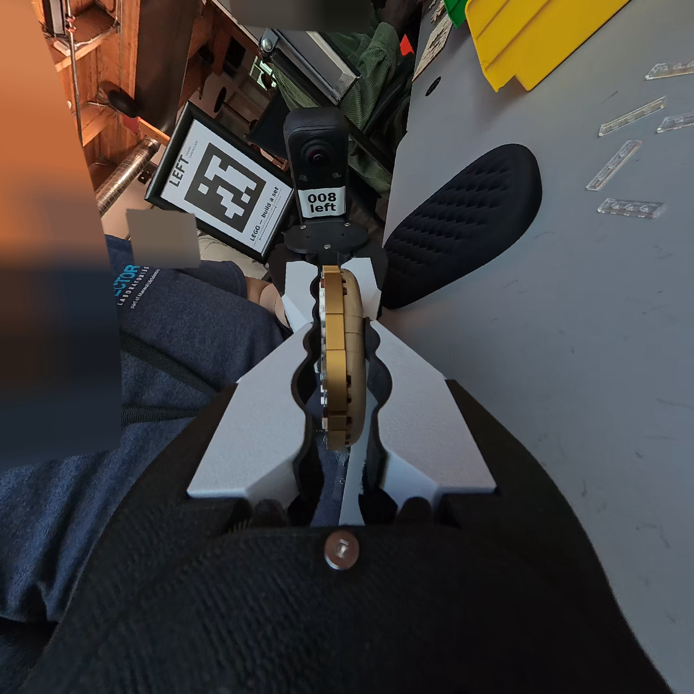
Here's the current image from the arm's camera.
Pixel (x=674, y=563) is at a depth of 0.11 m.
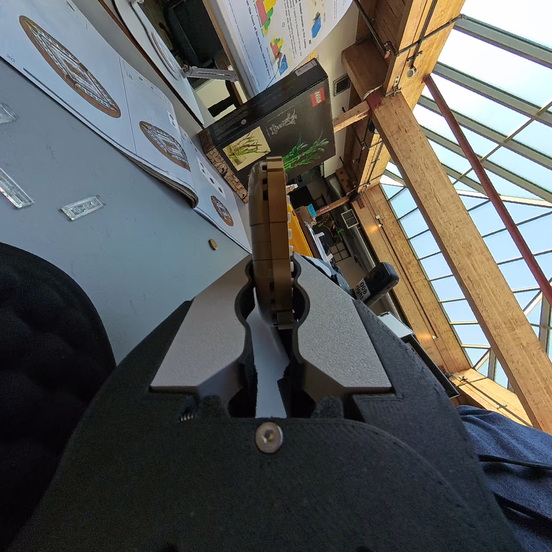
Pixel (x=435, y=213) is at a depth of 4.15 m.
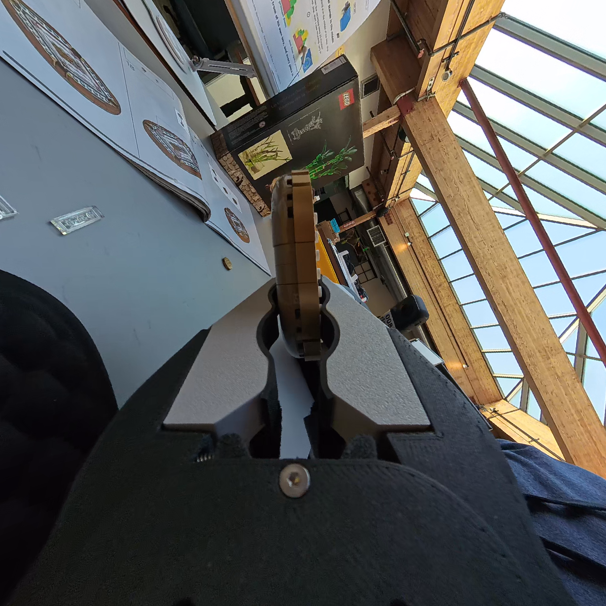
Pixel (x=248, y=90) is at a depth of 2.18 m.
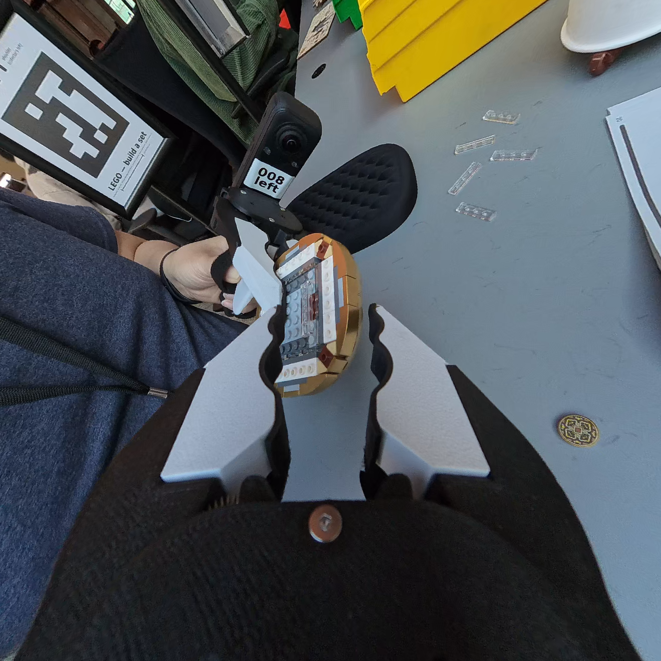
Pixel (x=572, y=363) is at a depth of 0.16 m.
